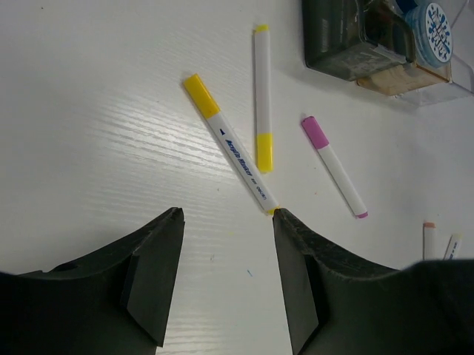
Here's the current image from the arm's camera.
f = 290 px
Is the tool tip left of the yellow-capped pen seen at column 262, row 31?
yes
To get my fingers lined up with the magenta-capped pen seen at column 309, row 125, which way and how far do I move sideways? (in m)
For the magenta-capped pen seen at column 309, row 125: 0.071 metres right.
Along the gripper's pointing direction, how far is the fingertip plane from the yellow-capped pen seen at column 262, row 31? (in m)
I'd say 0.163 metres.
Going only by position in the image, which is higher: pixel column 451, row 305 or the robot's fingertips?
The robot's fingertips are higher in the image.
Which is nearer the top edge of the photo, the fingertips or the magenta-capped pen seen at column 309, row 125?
The magenta-capped pen seen at column 309, row 125 is nearer the top of the photo than the fingertips.
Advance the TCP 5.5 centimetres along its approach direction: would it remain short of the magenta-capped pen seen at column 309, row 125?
yes
